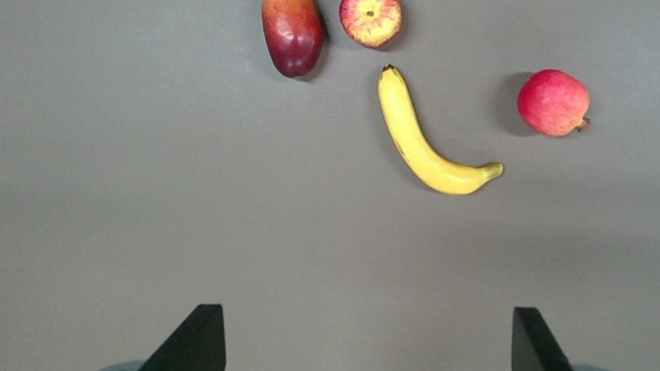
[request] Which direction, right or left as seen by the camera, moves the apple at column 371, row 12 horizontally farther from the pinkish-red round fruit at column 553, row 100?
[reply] Left.
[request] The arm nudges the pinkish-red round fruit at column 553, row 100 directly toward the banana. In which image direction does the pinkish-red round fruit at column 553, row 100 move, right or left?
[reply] Left.
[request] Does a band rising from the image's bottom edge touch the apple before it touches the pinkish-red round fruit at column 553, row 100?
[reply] No.
